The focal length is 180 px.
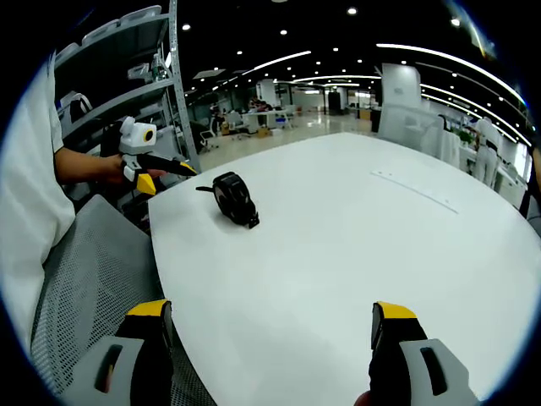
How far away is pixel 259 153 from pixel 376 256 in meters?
0.649

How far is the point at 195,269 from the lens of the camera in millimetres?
255

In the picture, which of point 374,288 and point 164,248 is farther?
point 164,248

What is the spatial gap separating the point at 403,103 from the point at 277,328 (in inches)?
50.44

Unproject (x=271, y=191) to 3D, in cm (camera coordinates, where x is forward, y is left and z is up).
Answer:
(43.2, 0.4, 5.5)

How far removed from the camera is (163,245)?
315mm

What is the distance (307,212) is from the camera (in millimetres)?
338

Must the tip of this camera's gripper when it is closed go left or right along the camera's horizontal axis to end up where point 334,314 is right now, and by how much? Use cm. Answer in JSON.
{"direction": "right", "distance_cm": 6.4}

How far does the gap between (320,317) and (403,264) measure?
14.5 centimetres

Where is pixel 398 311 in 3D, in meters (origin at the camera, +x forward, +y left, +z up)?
(0.078, -0.076, -0.060)

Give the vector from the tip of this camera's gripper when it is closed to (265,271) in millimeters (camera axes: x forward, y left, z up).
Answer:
(109, 14, -15)

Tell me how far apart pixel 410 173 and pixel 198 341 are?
2.100 feet

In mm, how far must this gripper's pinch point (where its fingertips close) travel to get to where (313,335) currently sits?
80

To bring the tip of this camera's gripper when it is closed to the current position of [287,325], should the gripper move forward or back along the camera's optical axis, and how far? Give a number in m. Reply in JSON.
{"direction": "forward", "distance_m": 0.042}

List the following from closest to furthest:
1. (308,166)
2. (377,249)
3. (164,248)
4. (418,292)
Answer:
(418,292)
(377,249)
(164,248)
(308,166)

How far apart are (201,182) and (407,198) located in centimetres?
60.3

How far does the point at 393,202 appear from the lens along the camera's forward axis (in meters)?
0.321

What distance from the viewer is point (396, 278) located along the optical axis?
0.187m

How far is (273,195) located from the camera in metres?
0.413

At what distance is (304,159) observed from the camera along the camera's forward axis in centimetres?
60.1

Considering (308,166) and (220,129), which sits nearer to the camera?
(308,166)

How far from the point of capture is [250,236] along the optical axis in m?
0.305

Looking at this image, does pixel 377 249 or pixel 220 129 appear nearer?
pixel 377 249

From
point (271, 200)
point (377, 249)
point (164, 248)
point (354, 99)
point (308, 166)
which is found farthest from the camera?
point (354, 99)

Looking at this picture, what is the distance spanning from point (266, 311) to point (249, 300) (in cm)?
2.6

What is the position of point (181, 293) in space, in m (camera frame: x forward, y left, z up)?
(0.214, 0.132, -0.112)

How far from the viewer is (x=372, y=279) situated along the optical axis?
0.195m
